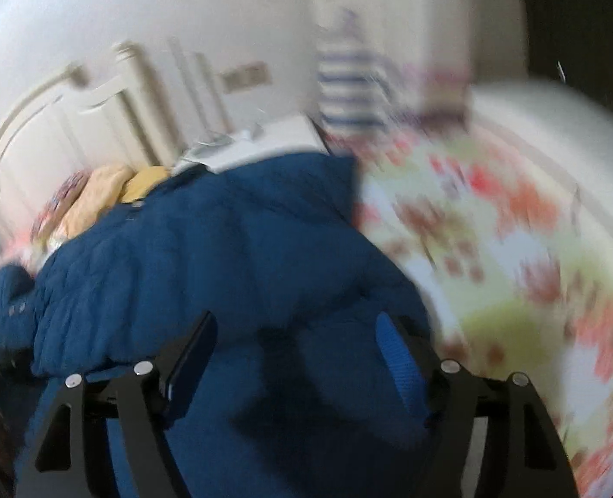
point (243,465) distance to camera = 9.3cm.
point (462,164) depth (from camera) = 26.1cm.
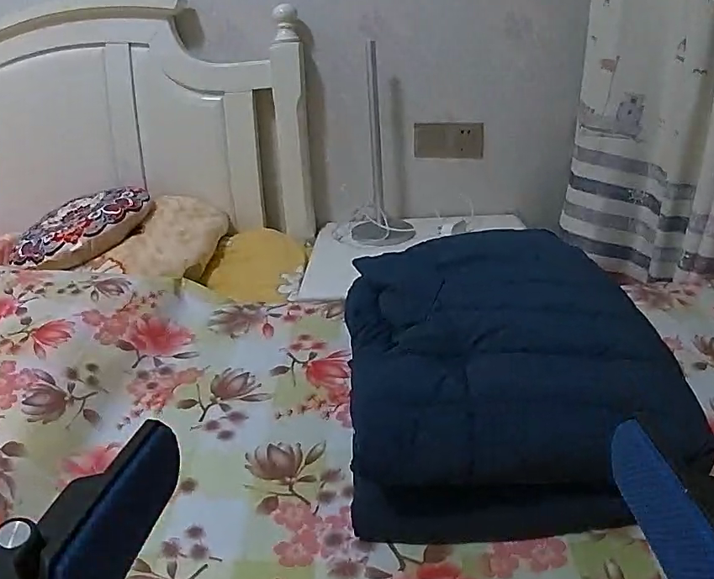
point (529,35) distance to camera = 115.2cm.
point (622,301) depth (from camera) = 40.7cm.
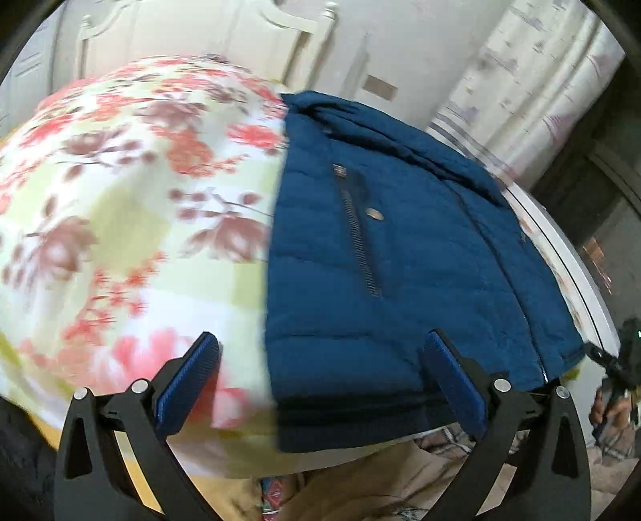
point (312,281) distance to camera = 13.3cm.
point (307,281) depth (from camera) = 13.2cm.
